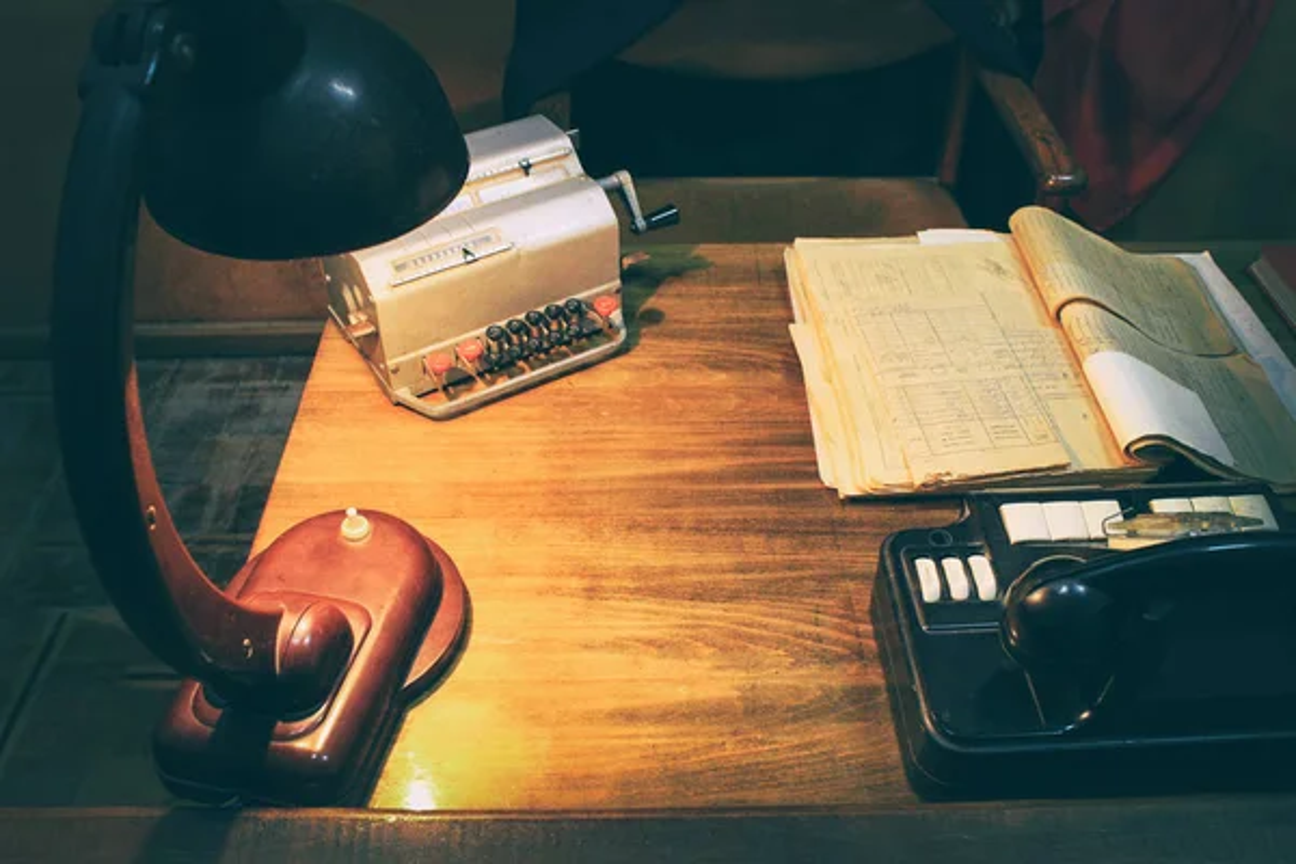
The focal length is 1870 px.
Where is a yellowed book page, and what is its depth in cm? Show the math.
Position in the image: (955, 357)
Endpoints: (800, 240), (1119, 465)
Apparent size = sqrt((1119 - 800)^2 + (465 - 240)^2) = 390 px
True size ≈ 31.3 cm
Distance = focal length * true size / apparent size = 1870 * 31.3 / 390 = 150.1 cm
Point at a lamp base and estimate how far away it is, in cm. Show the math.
Position in the image: (366, 694)
Endpoints: (214, 802), (430, 541)
Apparent size = sqrt((430 - 214)^2 + (802 - 541)^2) = 339 px
True size ≈ 22.7 cm
Distance = focal length * true size / apparent size = 1870 * 22.7 / 339 = 125.2 cm
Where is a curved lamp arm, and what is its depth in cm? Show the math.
Position in the image: (115, 417)
Endpoints: (89, 85), (184, 672)
Apparent size = sqrt((184 - 89)^2 + (672 - 85)^2) = 595 px
True size ≈ 32.1 cm
Distance = focal length * true size / apparent size = 1870 * 32.1 / 595 = 100.9 cm
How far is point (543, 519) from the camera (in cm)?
140.2
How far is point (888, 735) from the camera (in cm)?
126.6
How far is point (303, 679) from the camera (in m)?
1.195
